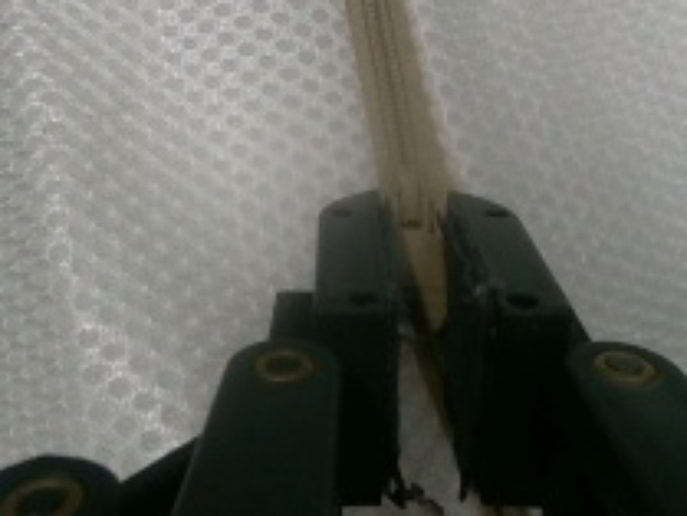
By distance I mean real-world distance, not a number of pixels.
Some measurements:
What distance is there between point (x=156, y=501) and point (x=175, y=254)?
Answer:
4.4 centimetres.
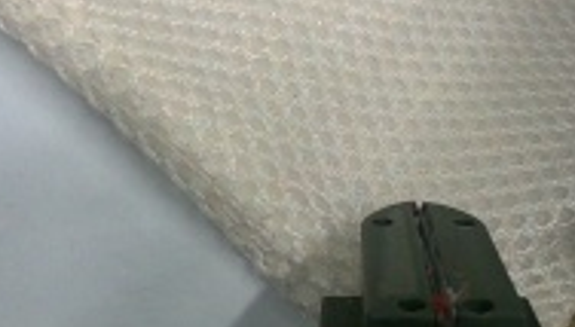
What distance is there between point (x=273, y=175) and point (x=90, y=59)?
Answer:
3.6 centimetres.
